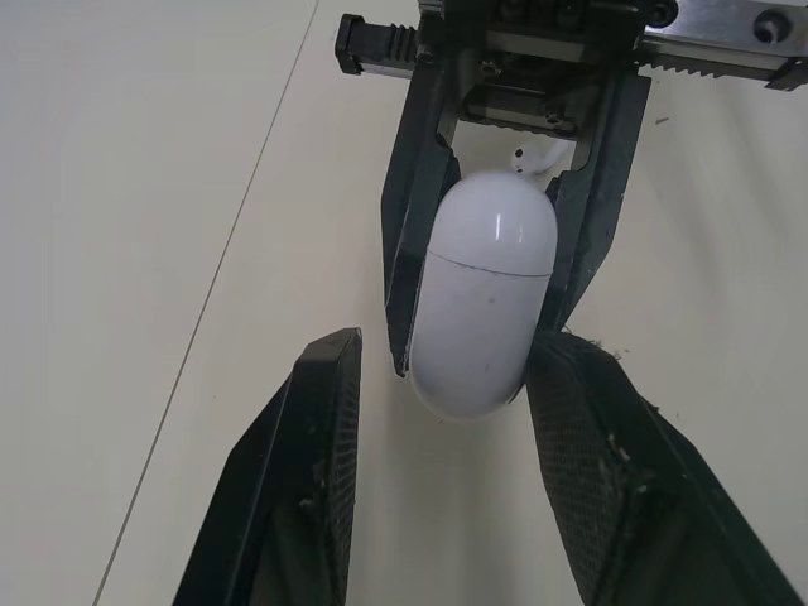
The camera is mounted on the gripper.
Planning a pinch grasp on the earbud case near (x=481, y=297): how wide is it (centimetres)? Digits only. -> 2.1
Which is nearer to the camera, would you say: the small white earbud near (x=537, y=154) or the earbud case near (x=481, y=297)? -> earbud case
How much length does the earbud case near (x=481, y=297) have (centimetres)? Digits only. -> 4.3
